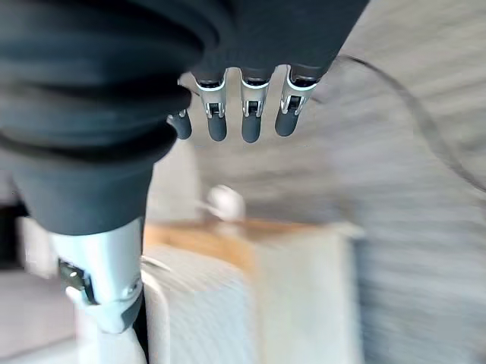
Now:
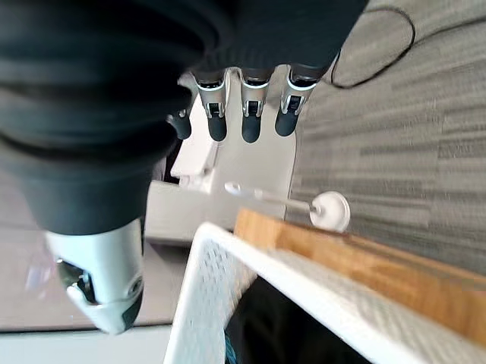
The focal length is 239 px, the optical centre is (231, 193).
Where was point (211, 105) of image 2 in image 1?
on the gripper
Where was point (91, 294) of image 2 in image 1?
on the gripper
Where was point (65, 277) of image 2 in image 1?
on the gripper
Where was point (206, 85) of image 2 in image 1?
on the gripper
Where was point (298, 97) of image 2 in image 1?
on the gripper
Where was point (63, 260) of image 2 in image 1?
on the gripper
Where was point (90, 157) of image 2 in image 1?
on the gripper
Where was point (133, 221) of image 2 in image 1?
on the gripper
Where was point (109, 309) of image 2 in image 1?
on the gripper
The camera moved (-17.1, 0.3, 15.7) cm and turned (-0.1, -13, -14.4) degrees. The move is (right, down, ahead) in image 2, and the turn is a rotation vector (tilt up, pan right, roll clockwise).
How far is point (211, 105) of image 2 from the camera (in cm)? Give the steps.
Same point in image 1: it moves with the camera, so can't triangulate
Depth by eye ≈ 15.7 cm
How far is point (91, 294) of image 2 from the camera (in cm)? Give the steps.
Same point in image 1: it moves with the camera, so can't triangulate
Depth by eye ≈ 6.4 cm
